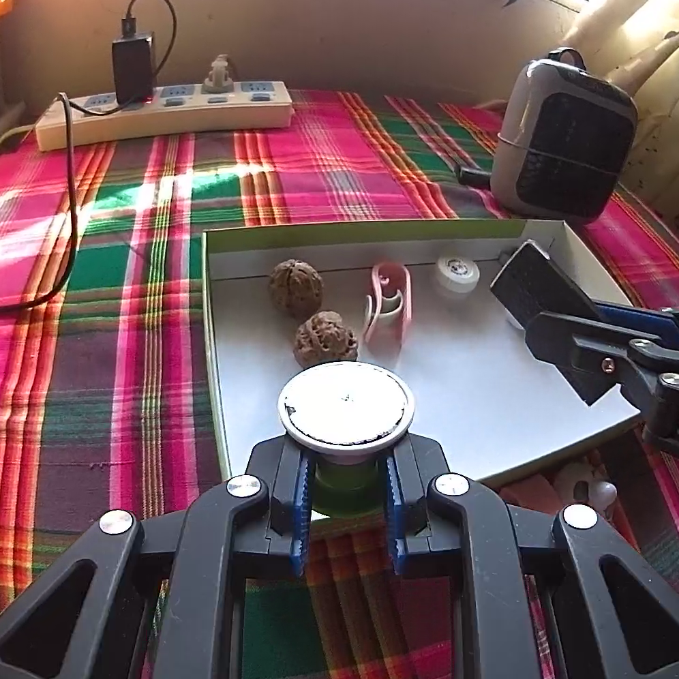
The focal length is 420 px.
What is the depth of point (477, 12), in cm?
46.1
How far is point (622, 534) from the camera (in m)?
0.15
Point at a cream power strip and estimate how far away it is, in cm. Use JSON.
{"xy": [258, 102], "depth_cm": 35.6}
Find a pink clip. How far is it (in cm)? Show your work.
Position in the image: (390, 299)
Opposite edges: (367, 302), (411, 307)
Apparent span = √((411 − 367)² + (307 − 302)²) = 44 px
Actual span ≈ 2.3 cm
Depth = focal length × actual span / apparent span = 420 × 2.3 / 44 = 22.0 cm
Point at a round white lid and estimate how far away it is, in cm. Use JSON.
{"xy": [345, 410], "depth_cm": 9.9}
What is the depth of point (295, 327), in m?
0.21
